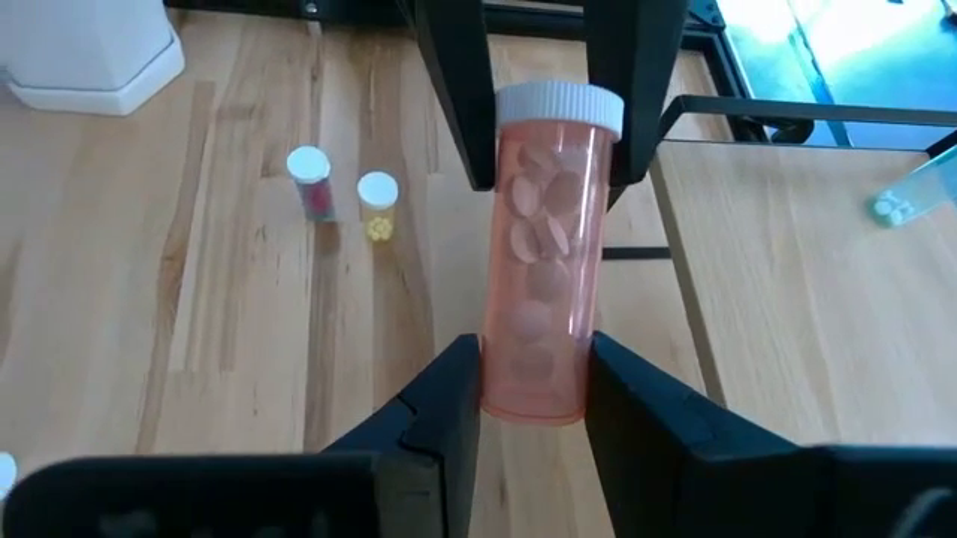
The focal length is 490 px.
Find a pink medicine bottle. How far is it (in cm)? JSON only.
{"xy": [542, 256], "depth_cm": 10.3}
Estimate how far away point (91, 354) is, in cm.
30.9
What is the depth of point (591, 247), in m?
0.10
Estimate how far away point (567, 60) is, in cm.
49.8
